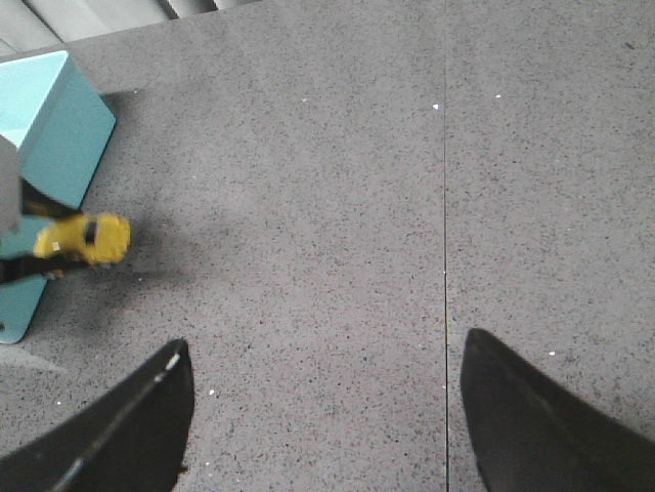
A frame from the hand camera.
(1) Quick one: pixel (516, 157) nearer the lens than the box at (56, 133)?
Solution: Yep
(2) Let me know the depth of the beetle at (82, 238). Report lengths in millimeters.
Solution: 447 millimeters
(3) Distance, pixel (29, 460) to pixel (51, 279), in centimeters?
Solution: 53.5 centimeters
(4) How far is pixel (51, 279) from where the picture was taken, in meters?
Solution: 0.541 meters
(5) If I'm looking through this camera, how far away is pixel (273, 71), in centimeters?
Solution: 60.7 centimeters
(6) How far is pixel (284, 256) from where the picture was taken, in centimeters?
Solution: 46.8 centimeters
